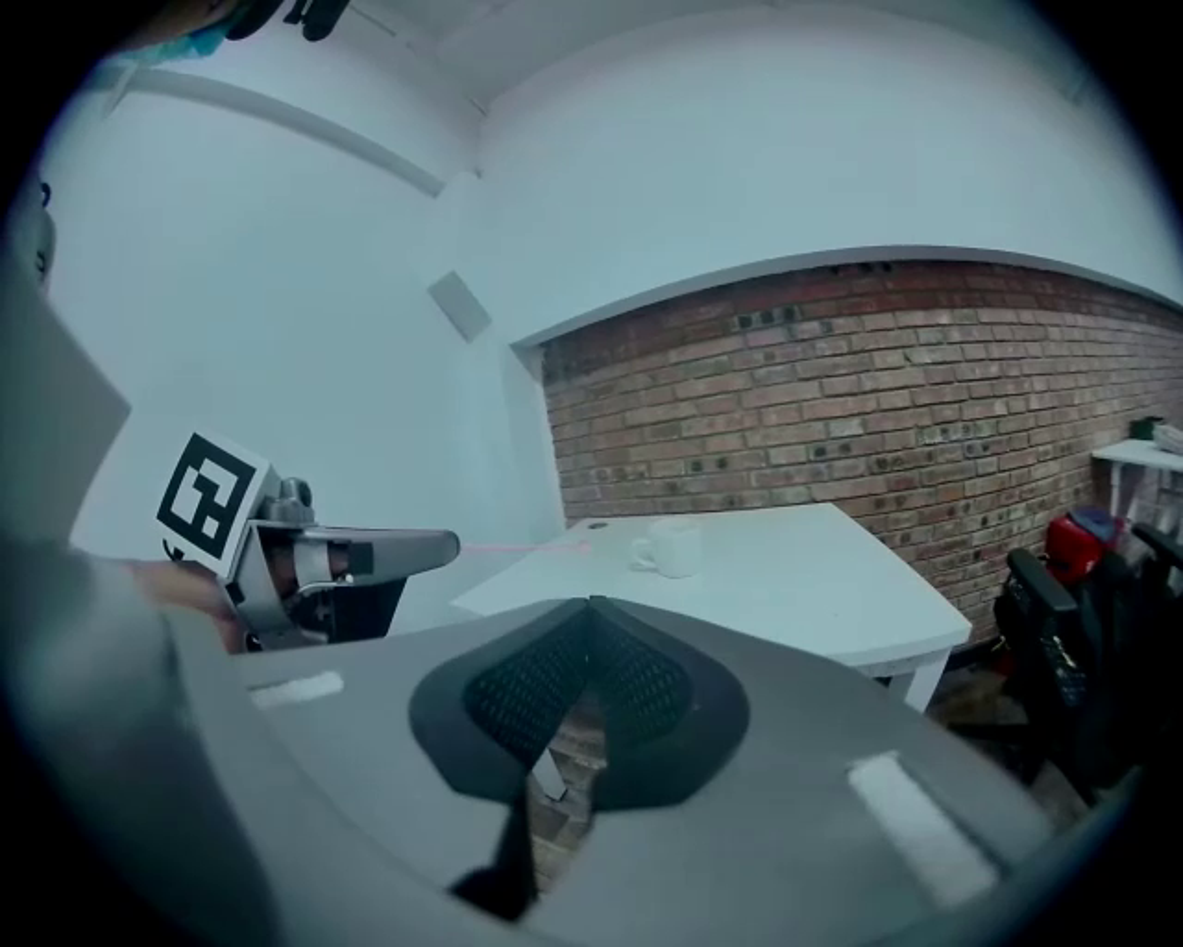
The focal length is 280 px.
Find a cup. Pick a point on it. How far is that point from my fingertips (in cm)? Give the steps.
Where the fingertips would meet: at (575, 601), depth ~ 10.7 cm
Cup: at (671, 550), depth ~ 47.6 cm
Forward = object depth - fingertip depth = 47.6 - 10.7 = 36.9 cm
Right of the fingertips ~ 14.8 cm
Down from the fingertips ~ 8.9 cm
Distance = sqrt(forward**2 + right**2 + down**2) = sqrt(36.9**2 + 14.8**2 + 8.9**2) = 40.7 cm
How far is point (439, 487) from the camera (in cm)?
80.0
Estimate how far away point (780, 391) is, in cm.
70.9
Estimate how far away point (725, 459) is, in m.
0.803
